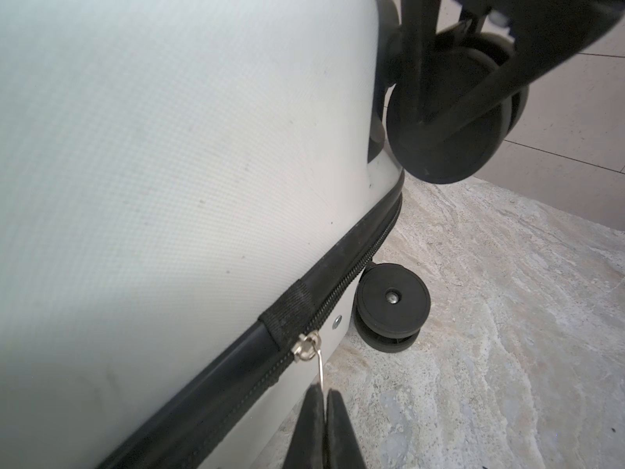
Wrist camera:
true distance pixel x=377, y=348 to pixel x=283, y=179:
18 cm
camera depth of pixel x=517, y=85:
9 cm
nearest to cam (pixel x=181, y=418|pixel x=601, y=347):
Pixel x=181, y=418
